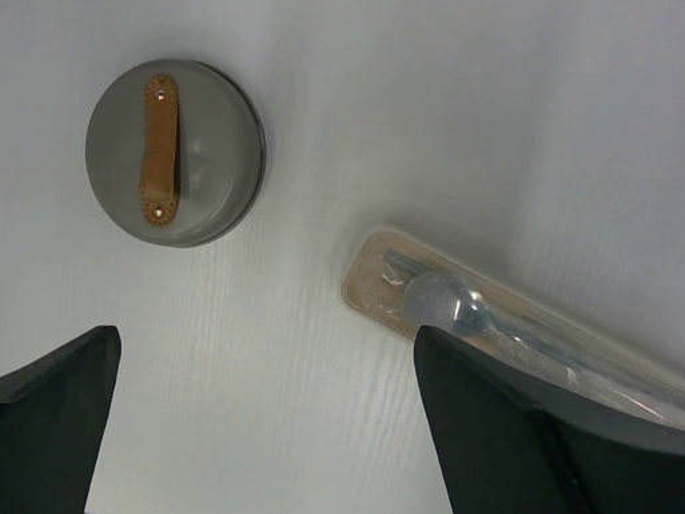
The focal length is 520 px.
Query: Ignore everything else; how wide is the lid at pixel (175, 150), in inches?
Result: 4.2 in.
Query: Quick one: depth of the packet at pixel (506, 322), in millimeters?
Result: 270 mm.
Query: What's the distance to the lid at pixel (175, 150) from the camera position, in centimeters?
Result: 28.3 cm.
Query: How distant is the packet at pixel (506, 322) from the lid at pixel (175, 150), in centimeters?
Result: 19.7 cm.
